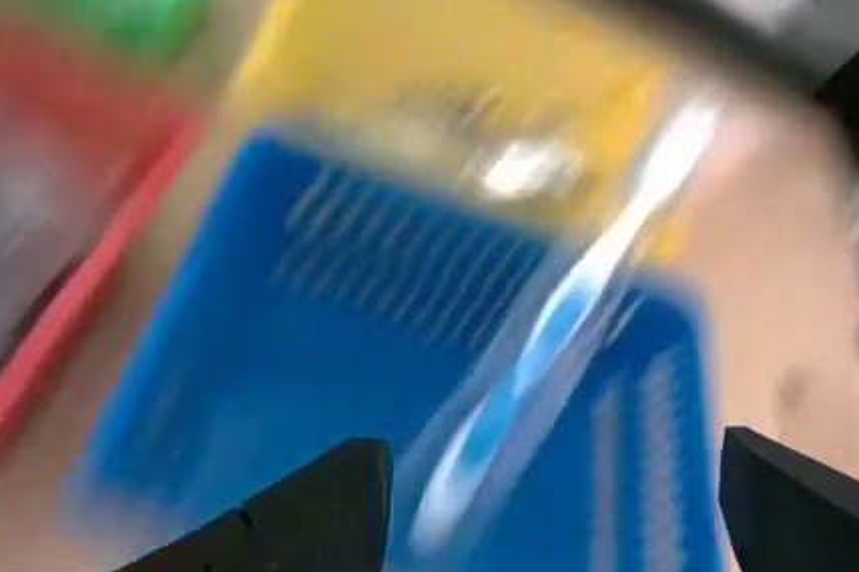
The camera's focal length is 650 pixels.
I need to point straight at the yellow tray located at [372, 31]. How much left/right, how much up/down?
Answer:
left 6.1cm; up 8.2cm
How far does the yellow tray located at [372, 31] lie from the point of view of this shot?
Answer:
around 26.4cm
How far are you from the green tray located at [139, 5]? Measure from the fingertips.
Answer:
around 18.6cm
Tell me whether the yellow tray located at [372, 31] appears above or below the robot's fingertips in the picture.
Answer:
above
